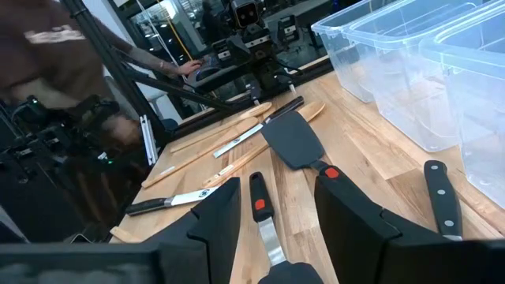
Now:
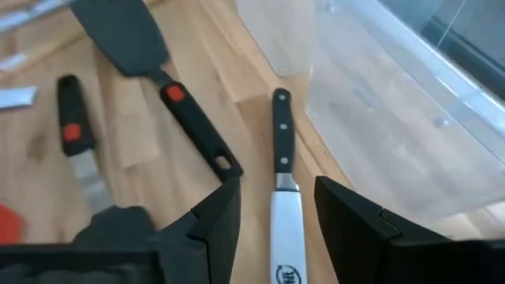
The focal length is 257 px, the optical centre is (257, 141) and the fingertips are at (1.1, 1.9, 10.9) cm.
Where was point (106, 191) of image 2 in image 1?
[281, 249]
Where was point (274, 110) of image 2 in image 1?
[428, 179]
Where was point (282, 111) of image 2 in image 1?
[436, 179]
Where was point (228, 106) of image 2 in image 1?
[380, 183]
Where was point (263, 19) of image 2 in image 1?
[402, 109]
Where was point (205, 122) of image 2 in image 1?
[360, 194]
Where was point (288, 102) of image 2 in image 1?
[443, 171]
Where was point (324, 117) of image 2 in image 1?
[494, 183]
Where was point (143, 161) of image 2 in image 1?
[307, 229]
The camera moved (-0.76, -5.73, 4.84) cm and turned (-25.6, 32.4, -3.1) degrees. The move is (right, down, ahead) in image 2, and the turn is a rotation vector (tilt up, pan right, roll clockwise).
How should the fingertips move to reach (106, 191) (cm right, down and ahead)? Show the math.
In image 1: (281, 249)
Lens distortion: small
Without the rotation = (281, 249) rotated by (25.6, -32.4, 3.1) degrees = (124, 128)
Parallax in y = 128 − 191 = -63 px
Pixels from centre = 128 − 141 = -13 px
Depth = (focal length × move down − pixels from centre × move ahead) / parallax = (257 × (-5.73) − (-13) × 4.84) / (-63) = (-1472.61 − (-62.92)) / (-63) = -1409.69 / (-63) = 22.4 cm
Right of the camera = (x − centre x) × depth / focal length = (106 − 257) × 22.4 / 257 = -13.2 cm
Down from the camera = (y − centre y) × depth / focal length = (191 − 141) × 22.4 / 257 = 4.4 cm
From the fingertips = (right, down, depth) − fingertips = (-13.2, 4.4, 22.4) − (1.1, 1.9, 10.9) = (-14.3, 2.5, 11.5) cm
Between the fingers? no
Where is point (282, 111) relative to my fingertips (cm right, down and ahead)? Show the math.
In image 1: (436, 179)
Lens distortion: small
Without the rotation = (436, 179) rotated by (25.6, -32.4, 3.1) degrees = (270, 67)
Parallax in y = 67 − 111 = -44 px
Pixels from centre = 67 − 141 = -74 px
Depth = (focal length × move down − pixels from centre × move ahead) / parallax = (257 × (-5.73) − (-74) × 4.84) / (-44) = (-1472.61 − (-358.16)) / (-44) = -1114.45 / (-44) = 25.3 cm
Right of the camera = (x − centre x) × depth / focal length = (282 − 257) × 25.3 / 257 = 2.5 cm
Down from the camera = (y − centre y) × depth / focal length = (111 − 141) × 25.3 / 257 = -3.0 cm
From the fingertips = (right, down, depth) − fingertips = (2.5, -3.0, 25.3) − (1.1, 1.9, 10.9) = (1.4, -4.9, 14.4) cm
Between the fingers? no
